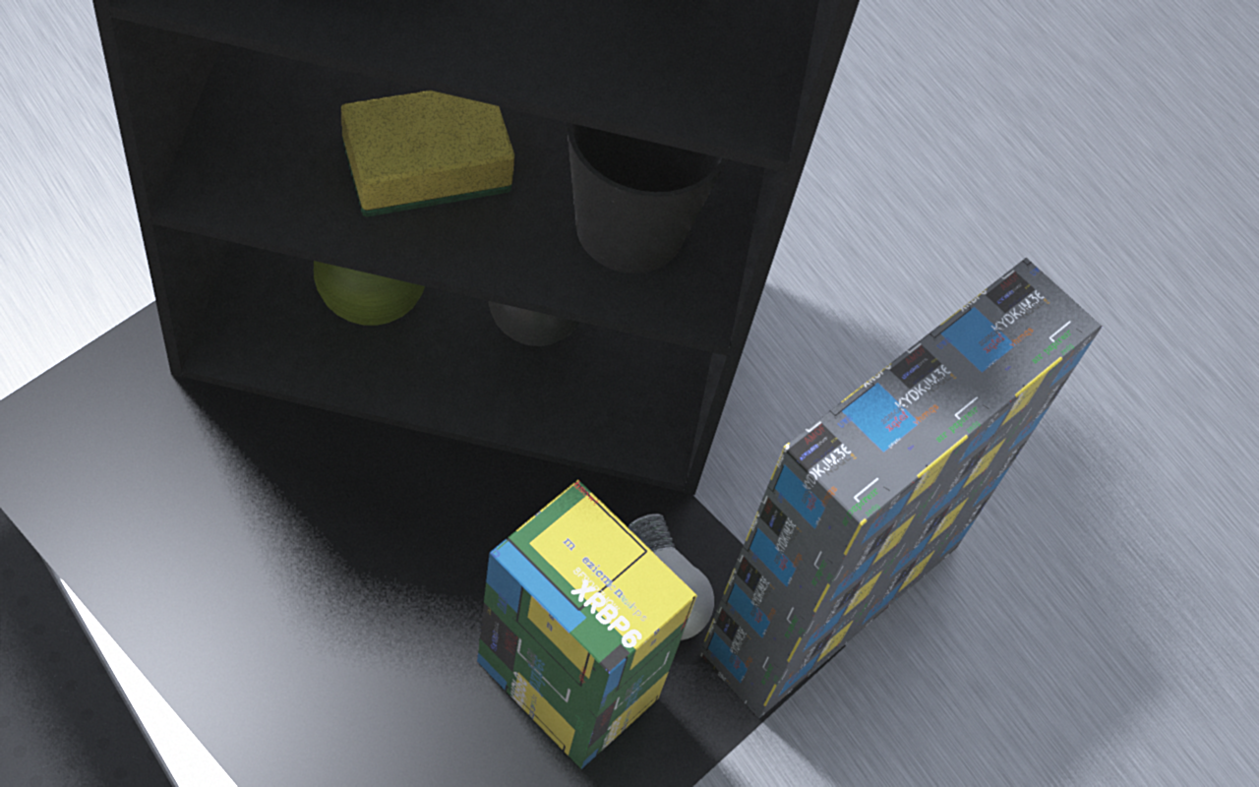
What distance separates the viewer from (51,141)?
126.5 centimetres

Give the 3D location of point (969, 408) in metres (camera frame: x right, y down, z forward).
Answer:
(0.173, 0.008, 0.909)

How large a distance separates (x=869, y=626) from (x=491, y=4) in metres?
0.484

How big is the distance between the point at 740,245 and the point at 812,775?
32.8 cm

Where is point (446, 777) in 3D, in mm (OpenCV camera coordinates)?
(-110, 230, 1072)

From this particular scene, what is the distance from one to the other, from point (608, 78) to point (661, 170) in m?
0.174

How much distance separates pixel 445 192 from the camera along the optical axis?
104.2 cm

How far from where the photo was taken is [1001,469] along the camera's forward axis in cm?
106.9

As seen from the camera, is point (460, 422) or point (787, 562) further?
point (460, 422)

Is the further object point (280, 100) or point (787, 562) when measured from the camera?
point (280, 100)

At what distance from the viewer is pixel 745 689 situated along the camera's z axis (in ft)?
3.619

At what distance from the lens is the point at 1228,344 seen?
1297 mm

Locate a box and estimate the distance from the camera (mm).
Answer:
[891,482], 883 mm

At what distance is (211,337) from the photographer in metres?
1.192

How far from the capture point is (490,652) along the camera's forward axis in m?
1.078

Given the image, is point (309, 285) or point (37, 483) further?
point (309, 285)

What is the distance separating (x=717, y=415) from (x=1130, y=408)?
34.3cm

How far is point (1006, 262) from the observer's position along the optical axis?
1310 mm
